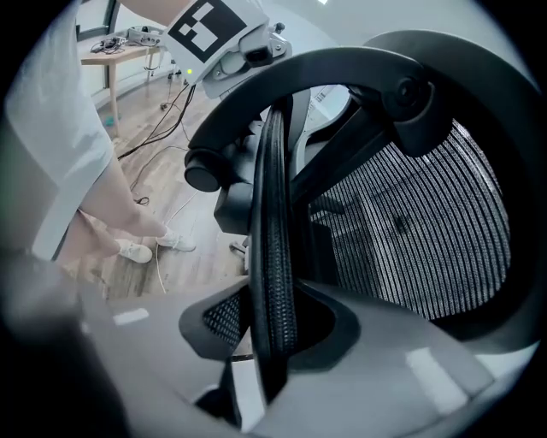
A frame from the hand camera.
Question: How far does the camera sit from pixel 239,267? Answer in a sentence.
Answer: Pixel 239,267 appears at a camera distance of 947 mm.

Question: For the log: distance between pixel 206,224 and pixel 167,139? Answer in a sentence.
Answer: The distance separating pixel 206,224 and pixel 167,139 is roughly 977 mm.

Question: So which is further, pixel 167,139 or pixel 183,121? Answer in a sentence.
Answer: Depth comparison of pixel 167,139 and pixel 183,121: the farther is pixel 183,121.

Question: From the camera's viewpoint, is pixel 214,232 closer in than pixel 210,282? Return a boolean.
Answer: False

